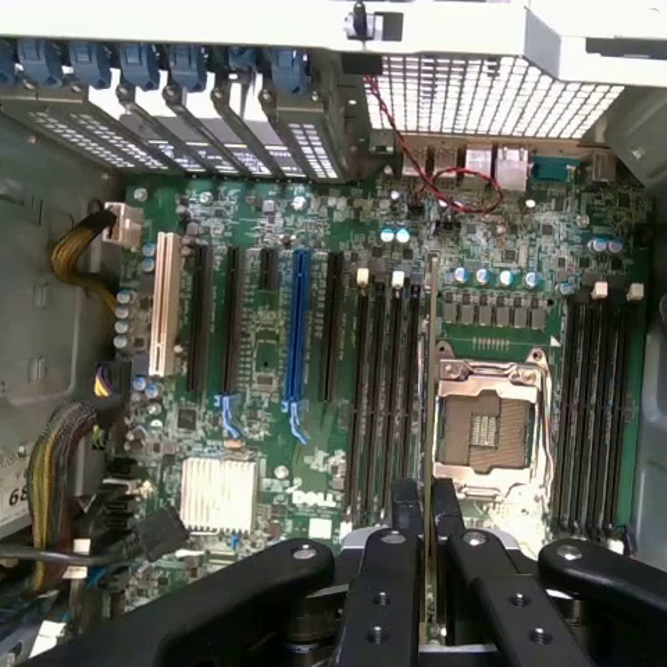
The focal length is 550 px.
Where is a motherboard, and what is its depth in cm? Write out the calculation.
Position in the image: (325, 341)
Opposite edges: (130, 392), (639, 374)
Size in the image = √((639 − 130)² + (392 − 374)²) = 509 px
Physical size ≈ 30.8 cm
Depth = focal length × physical size / size in the image = 550 × 30.8 / 509 = 33.3 cm
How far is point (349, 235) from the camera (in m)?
0.332
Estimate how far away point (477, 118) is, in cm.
27.0
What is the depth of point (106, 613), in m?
0.330
